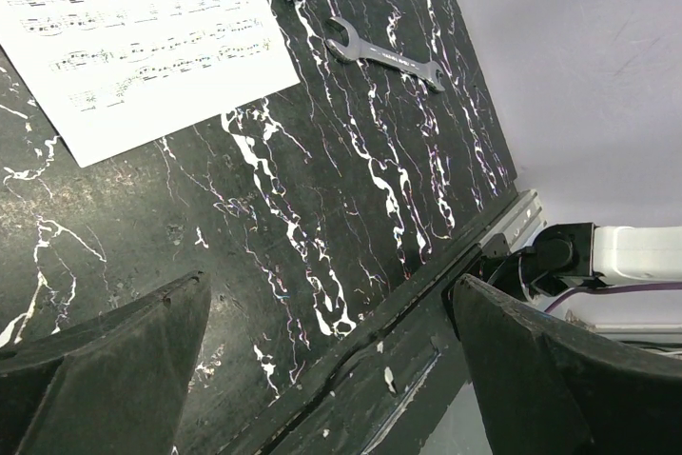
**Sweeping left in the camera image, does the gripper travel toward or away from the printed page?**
Toward

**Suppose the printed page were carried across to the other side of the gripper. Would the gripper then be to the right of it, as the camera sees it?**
No

